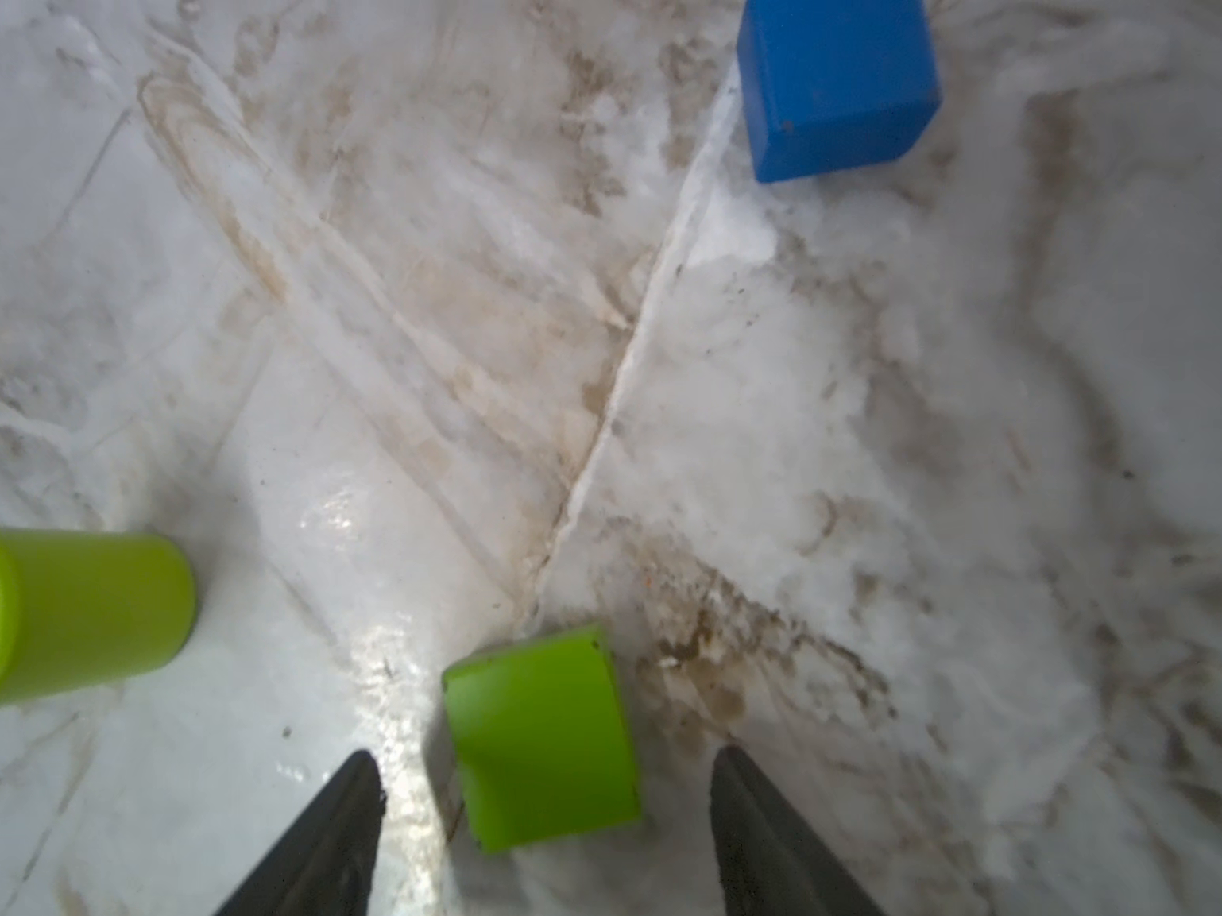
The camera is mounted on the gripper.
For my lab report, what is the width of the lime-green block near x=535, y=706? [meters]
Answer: 0.030
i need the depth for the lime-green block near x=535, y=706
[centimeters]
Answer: 9.3
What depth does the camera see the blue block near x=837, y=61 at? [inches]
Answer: 3.9
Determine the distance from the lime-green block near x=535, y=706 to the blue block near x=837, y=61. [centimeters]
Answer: 12.2
